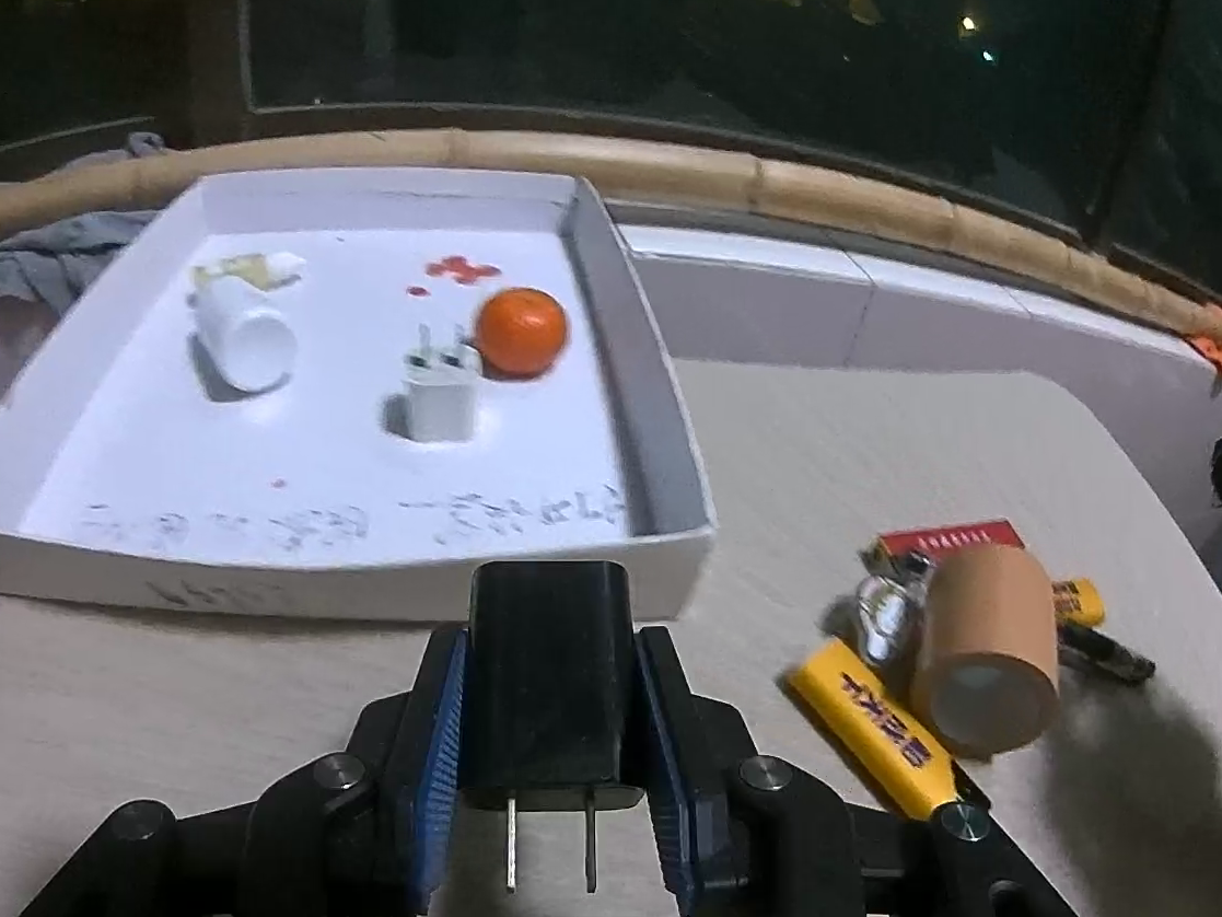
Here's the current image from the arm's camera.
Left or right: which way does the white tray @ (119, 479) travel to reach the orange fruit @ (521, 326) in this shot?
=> right
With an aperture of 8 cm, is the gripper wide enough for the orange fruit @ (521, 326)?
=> yep
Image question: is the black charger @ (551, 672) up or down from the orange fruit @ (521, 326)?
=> down
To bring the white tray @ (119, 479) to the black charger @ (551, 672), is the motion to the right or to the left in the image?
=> right
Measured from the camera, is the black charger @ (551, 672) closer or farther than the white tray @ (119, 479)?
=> closer
